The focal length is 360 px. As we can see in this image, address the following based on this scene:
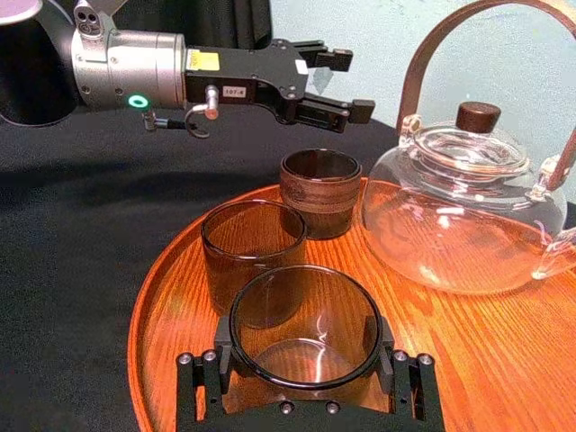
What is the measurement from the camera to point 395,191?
0.261 metres

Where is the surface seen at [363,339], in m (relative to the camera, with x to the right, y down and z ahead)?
(0.036, 0.059, 0.176)

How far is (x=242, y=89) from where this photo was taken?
0.289 meters

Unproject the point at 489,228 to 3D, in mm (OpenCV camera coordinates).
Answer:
(130, 4, 230)

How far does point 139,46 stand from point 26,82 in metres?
0.085

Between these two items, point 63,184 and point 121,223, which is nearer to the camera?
point 121,223

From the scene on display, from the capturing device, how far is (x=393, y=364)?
0.495ft

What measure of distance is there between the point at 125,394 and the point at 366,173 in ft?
1.140

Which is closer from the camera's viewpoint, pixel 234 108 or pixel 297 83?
pixel 297 83

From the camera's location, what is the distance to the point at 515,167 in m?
0.231

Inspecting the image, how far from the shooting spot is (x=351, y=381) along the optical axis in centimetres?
15.0

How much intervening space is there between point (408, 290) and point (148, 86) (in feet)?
0.827

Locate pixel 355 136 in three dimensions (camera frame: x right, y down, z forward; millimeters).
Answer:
(103, -133, 554)

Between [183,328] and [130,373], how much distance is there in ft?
0.154

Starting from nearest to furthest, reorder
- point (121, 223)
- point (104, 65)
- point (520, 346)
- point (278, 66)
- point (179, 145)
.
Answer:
point (520, 346) < point (104, 65) < point (278, 66) < point (121, 223) < point (179, 145)

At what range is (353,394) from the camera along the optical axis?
6.04 inches

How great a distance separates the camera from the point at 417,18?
51.5cm

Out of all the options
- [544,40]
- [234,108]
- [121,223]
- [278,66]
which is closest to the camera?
[278,66]

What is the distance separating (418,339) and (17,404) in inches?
9.21

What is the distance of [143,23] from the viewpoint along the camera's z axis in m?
0.804

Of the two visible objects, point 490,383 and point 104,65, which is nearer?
point 490,383

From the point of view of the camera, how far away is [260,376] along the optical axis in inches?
5.89

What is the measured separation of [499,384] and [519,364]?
22mm
